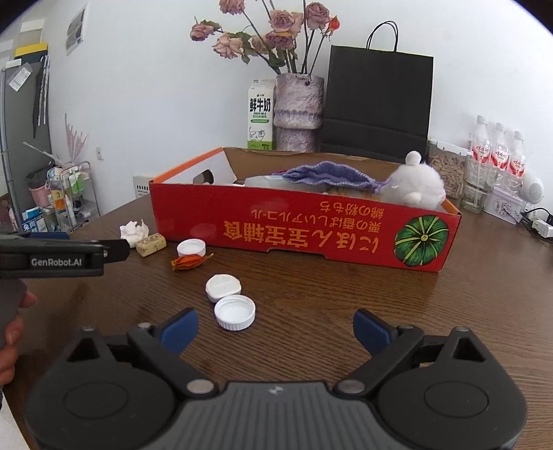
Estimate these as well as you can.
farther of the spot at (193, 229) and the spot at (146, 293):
spot at (193, 229)
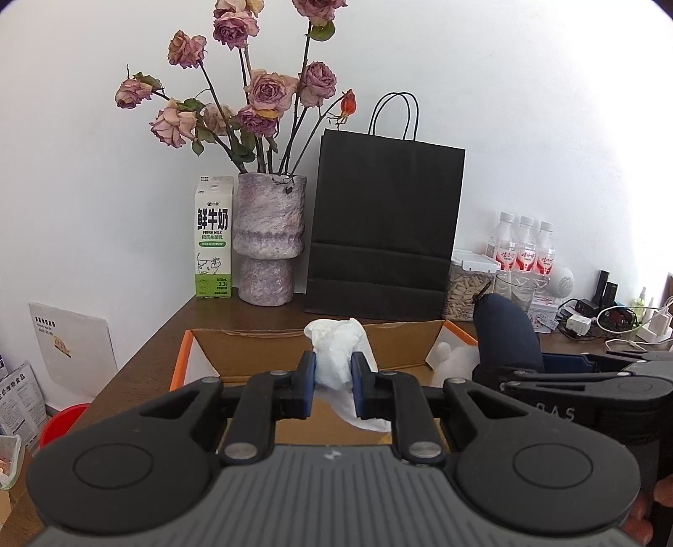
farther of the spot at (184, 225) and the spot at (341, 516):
spot at (184, 225)
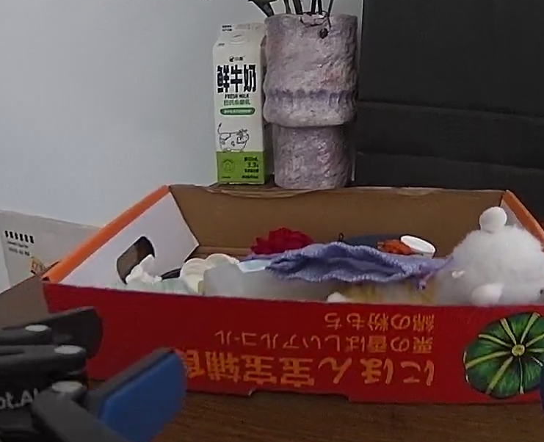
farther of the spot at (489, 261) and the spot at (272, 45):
spot at (272, 45)
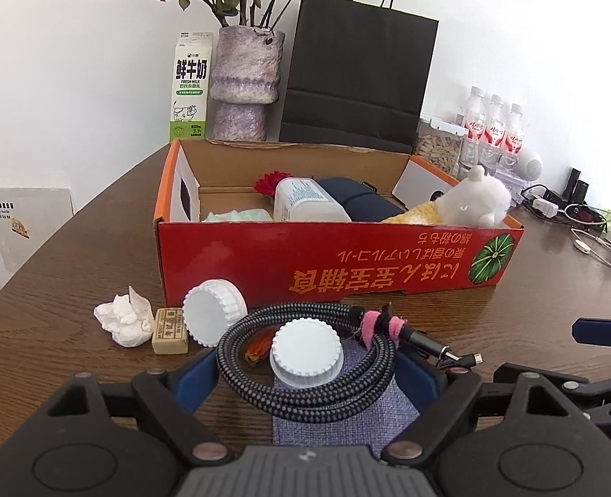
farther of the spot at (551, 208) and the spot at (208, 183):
spot at (551, 208)
